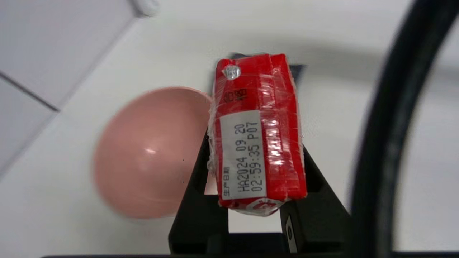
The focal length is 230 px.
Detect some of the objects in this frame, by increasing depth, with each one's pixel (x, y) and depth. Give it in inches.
- pink bowl: [145, 158]; 11.9 in
- dark blue object: [296, 70]; 13.4 in

